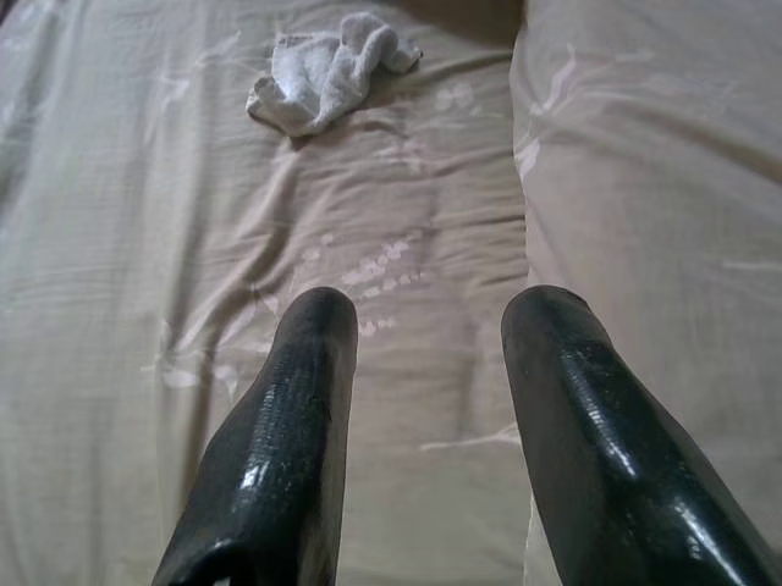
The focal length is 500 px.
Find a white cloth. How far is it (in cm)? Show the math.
Position in the image: (315, 82)
Opposite edges: (255, 116), (387, 23)
Size in pixels = √((387 - 255)² + (116 - 23)²) = 161 px
True size ≈ 17.9 cm
Distance = focal length · true size / size in pixels = 500 · 17.9 / 161 = 55.6 cm
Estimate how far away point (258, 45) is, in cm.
61.3
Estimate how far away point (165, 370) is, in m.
0.406
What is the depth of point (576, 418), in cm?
6.7
